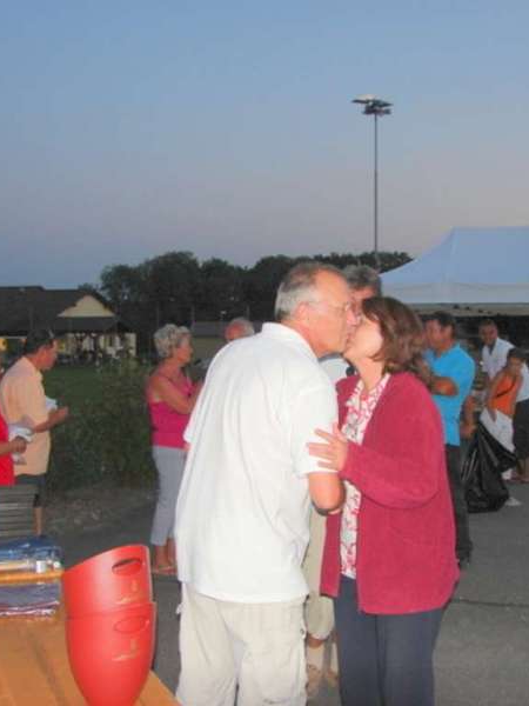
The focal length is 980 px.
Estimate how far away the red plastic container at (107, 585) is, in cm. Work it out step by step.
Edges: (62, 589), (150, 570)
Actual size ≈ 19.2 cm
Apparent size = √((150 - 62)² + (589 - 570)²) = 90 px
Distance = focal length · actual size / apparent size = 980 · 19.2 / 90 = 209.1 cm
